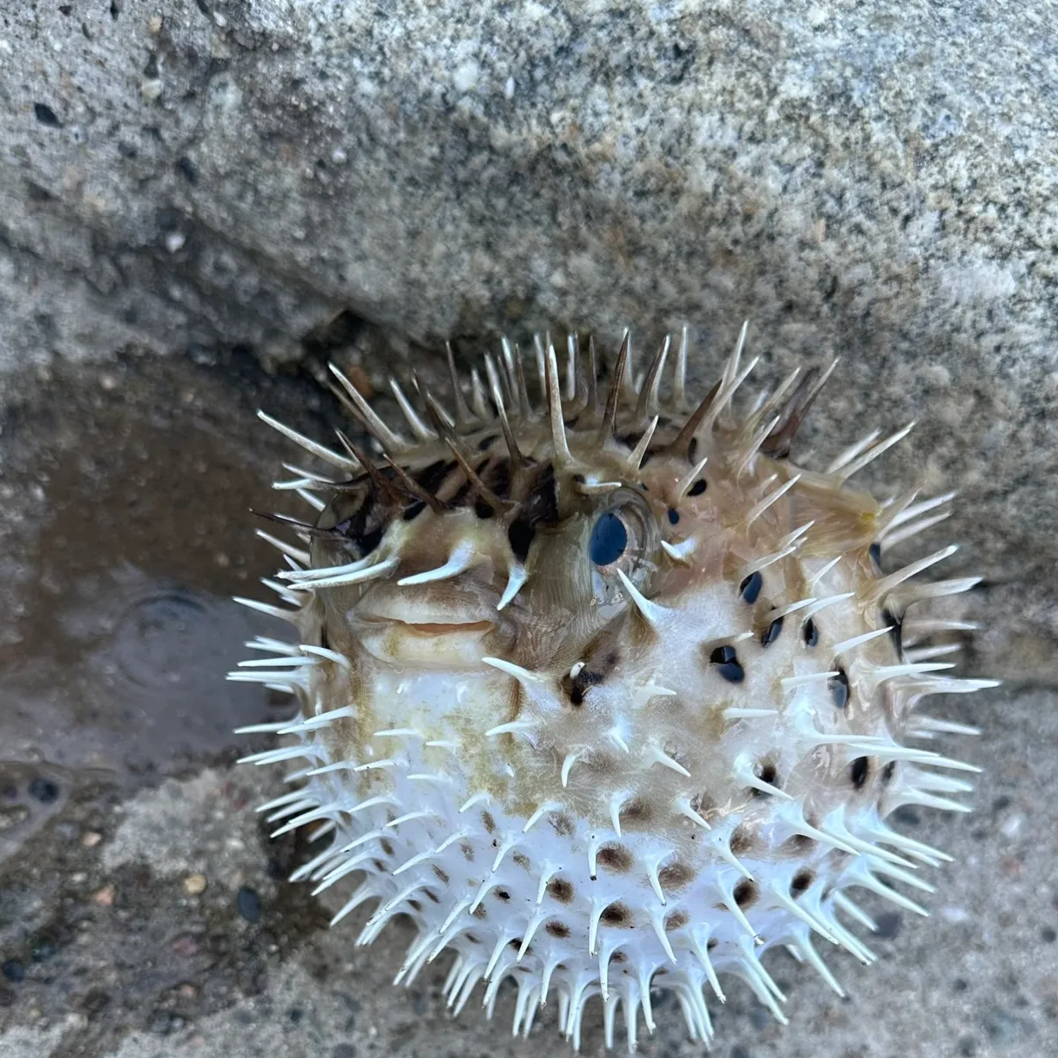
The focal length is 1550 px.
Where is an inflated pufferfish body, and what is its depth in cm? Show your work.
Position in the image: (607, 687)
Edge pixels: (283, 483), (926, 886)
Apparent size = √((926 - 283)² + (886 - 483)²) = 759 px
True size ≈ 13.4 cm
Distance from the camera = focal length · true size / apparent size = 1550 · 13.4 / 759 = 27.4 cm
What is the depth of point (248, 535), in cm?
37.6
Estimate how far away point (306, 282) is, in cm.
35.7
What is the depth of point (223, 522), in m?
0.375
